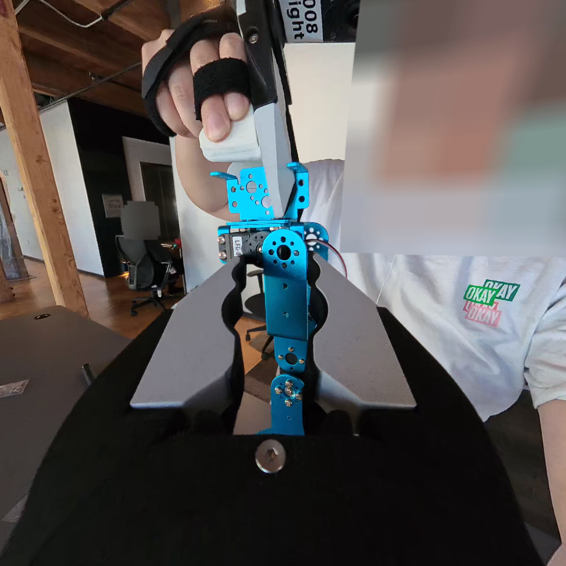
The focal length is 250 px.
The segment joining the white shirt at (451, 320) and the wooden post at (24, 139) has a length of 3004 mm.
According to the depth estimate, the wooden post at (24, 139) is 1935 mm from the camera.
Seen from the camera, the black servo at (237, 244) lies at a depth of 151 mm.
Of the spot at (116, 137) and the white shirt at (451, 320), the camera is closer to the white shirt at (451, 320).
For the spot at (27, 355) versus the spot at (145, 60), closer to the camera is the spot at (145, 60).
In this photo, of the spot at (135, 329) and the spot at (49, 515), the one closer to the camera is the spot at (49, 515).
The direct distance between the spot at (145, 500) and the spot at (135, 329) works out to 3301 mm.
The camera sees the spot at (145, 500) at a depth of 45 mm.
